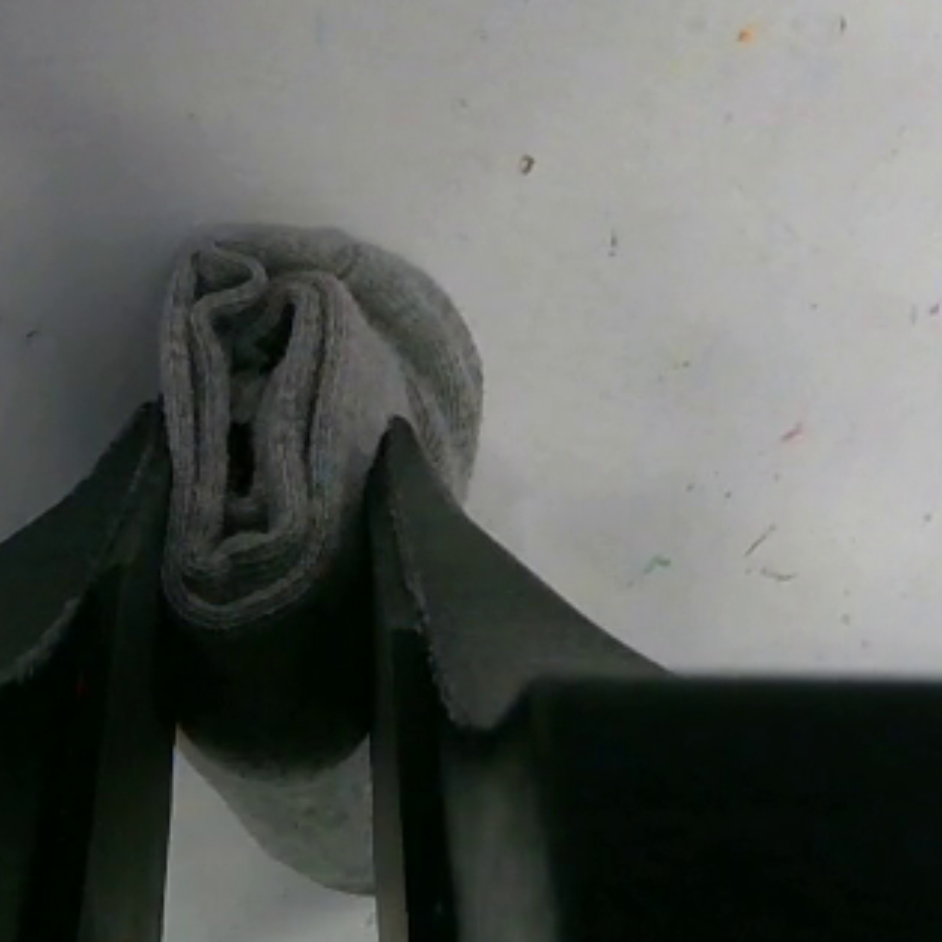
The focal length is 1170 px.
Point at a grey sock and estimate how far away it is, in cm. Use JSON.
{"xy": [308, 338], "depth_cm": 14.4}
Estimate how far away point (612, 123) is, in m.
0.18
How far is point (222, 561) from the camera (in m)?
0.12
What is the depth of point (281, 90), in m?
0.15
